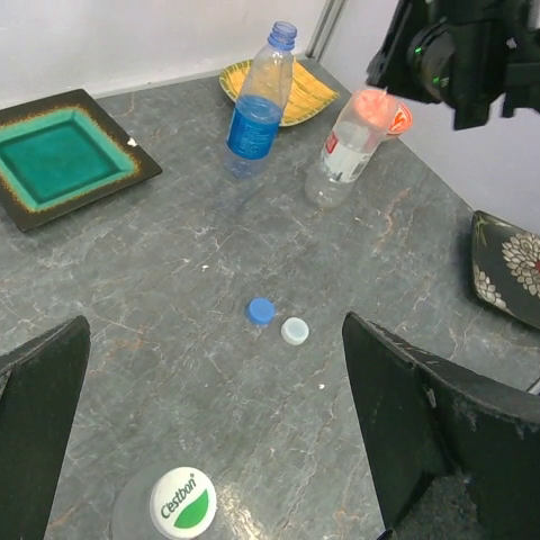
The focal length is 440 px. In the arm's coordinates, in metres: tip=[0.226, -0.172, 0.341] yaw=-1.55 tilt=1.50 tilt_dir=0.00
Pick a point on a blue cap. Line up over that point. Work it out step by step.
Blue cap: at (261, 309)
Going straight down, the gripper lands at: (146, 490)
Offset right in the image ≈ 0.120 m
Offset up in the image ≈ 0.204 m
Image right, in the arm's axes = (cos(yaw), sin(yaw)) = (cos(-1.55), sin(-1.55)) = (0.021, -1.000)
Image up, in the arm's axes = (-sin(yaw), cos(yaw)) = (1.000, 0.021)
Move = offset right × image right + offset up × image up = 0.120 × (0.021, -1.000) + 0.204 × (1.000, 0.021) = (0.207, -0.116) m
Target = tip + move = (0.226, -0.172) + (0.207, -0.116) = (0.433, -0.288) m
Distance to move = √(0.207² + (-0.116)²) = 0.237 m
Lined up already (within 0.02 m)? 0.237 ≥ 0.02, so no
